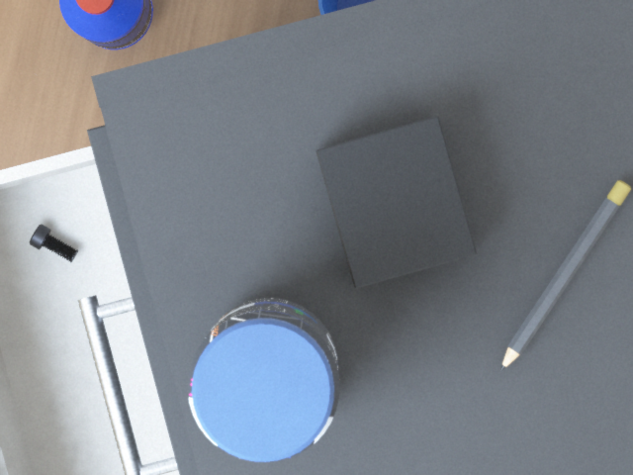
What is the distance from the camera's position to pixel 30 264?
4.327ft

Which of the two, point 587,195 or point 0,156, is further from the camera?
point 0,156

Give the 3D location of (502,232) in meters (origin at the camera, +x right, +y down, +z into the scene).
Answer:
(0.097, -0.003, 1.054)

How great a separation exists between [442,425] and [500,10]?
21.8 cm

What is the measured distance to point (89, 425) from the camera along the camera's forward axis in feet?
4.336

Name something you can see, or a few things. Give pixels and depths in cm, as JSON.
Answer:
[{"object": "jar", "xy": [265, 381], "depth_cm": 92.5}, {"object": "bolt", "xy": [51, 243], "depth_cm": 130.7}]

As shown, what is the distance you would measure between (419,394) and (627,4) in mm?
230

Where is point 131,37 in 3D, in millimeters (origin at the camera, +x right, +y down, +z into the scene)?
(-153, -166, 1672)

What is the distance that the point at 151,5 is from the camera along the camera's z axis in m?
1.722

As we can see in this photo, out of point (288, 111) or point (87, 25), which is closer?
point (288, 111)

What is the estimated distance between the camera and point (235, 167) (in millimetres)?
1054

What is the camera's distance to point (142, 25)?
1.680m

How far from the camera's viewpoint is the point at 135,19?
162.2 cm

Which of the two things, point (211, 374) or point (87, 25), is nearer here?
point (211, 374)

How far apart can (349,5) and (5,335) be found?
538mm

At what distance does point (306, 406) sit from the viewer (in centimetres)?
92.5

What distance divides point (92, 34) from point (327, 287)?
0.621 m

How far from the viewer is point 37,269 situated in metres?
1.319
